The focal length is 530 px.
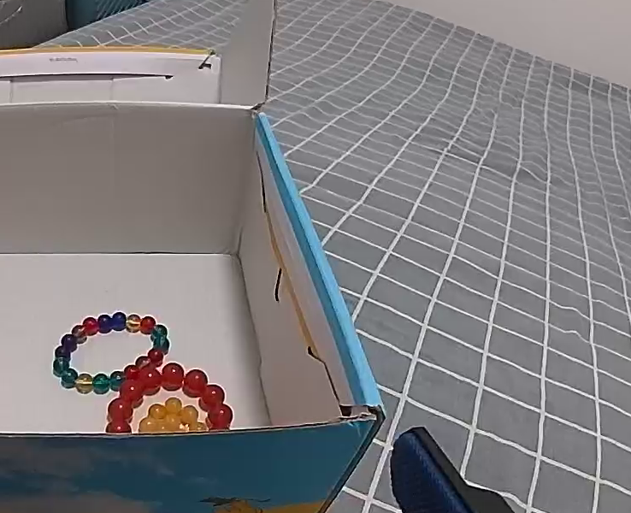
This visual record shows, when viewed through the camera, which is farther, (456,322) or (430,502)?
(456,322)

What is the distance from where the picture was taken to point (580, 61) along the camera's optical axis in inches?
42.50

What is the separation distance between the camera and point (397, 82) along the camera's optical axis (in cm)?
88.1

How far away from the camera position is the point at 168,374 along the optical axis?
0.284 m

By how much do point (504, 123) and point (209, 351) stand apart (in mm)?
710

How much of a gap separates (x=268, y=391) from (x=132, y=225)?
0.517 ft

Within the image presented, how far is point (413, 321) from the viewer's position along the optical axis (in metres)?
0.376

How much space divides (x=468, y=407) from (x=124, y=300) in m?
0.237

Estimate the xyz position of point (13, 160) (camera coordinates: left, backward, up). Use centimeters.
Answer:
(19.4, -30.0, 6.7)

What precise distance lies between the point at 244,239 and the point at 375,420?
0.223 m

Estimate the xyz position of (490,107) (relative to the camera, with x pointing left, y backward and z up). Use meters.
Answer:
(-0.320, -0.882, 0.262)

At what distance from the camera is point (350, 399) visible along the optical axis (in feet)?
0.588

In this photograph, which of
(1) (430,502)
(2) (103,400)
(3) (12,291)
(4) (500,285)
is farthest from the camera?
(4) (500,285)

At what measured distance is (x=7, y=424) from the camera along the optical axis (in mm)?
238

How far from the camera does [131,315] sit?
0.315 metres

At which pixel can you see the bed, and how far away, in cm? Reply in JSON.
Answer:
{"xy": [562, 263], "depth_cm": 51.0}

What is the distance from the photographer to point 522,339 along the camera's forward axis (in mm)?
390
